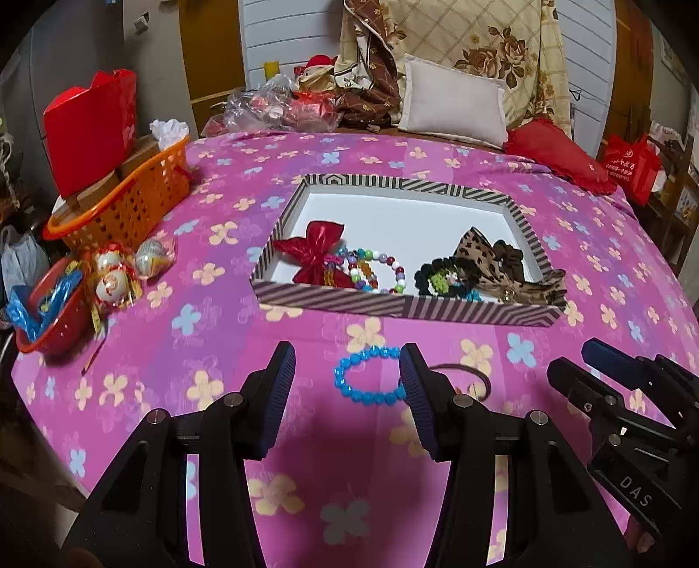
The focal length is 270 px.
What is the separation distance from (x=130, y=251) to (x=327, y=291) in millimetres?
318

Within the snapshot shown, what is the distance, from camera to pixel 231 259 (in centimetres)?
32.0

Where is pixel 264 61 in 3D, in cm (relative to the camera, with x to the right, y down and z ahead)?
(-35.7, -98.5, 83.6)

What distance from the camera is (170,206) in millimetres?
421

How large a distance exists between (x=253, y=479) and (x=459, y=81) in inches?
46.56

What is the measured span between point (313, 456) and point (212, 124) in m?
1.047

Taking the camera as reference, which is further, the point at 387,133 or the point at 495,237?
the point at 387,133

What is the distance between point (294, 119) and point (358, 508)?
94.9cm

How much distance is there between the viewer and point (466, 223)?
358 mm

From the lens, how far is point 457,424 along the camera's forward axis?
0.225 ft

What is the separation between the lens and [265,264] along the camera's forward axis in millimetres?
274

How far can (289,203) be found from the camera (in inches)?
13.11

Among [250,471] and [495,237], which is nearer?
[250,471]

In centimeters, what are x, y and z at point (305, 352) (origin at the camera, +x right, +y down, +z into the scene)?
(-3.6, 5.9, 23.5)

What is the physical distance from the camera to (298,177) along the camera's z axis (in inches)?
18.52

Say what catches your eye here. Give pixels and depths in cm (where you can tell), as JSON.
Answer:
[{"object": "red bowl", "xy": [47, 315]}, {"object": "red cushion", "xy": [555, 157], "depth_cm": 56.8}, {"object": "multicolour bead bracelet", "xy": [385, 272]}, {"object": "red bow", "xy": [315, 256], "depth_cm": 28.7}, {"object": "blue bead bracelet", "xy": [367, 375]}, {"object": "red box", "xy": [91, 127]}]

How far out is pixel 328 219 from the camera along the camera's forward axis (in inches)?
14.33

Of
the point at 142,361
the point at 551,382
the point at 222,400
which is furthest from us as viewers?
the point at 142,361
